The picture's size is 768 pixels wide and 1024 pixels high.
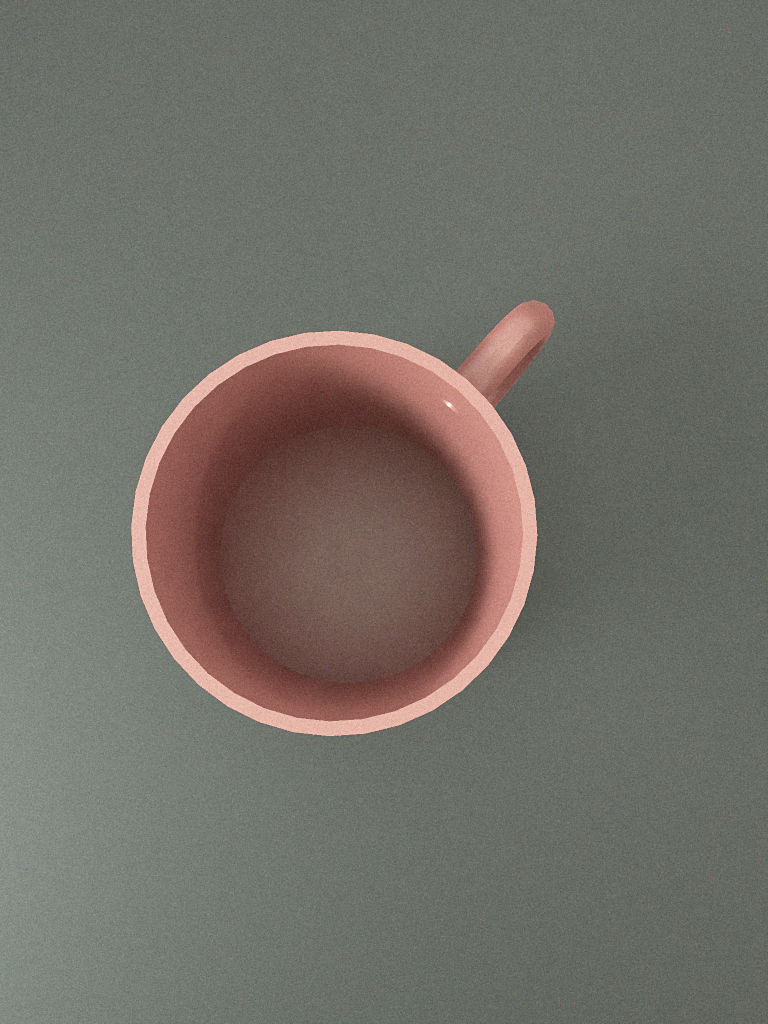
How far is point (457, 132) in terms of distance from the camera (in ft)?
1.182

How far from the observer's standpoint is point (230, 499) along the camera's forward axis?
1.123 feet

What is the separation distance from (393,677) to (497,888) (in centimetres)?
7.3

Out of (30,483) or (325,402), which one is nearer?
(325,402)

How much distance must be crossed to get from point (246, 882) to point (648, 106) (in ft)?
0.902

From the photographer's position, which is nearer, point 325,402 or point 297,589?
point 325,402

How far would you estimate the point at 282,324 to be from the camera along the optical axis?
1.165 ft

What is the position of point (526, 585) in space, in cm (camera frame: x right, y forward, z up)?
(3.0, 23.5, -1.5)

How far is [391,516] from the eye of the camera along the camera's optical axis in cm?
34.6

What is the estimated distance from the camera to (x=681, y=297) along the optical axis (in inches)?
14.02

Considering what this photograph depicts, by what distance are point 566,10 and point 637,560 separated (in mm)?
179

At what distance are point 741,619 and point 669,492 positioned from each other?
1.77 inches

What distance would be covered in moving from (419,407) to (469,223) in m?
0.099

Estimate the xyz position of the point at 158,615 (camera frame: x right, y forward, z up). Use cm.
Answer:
(-4.7, 23.4, -2.2)

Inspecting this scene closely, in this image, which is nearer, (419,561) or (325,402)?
(325,402)

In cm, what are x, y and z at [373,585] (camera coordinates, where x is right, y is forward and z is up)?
(-0.3, 34.5, -2.3)

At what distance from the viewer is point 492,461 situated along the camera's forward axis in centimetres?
25.9

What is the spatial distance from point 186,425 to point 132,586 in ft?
0.392

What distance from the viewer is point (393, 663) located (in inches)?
13.49

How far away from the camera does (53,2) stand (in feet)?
1.193

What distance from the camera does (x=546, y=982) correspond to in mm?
339
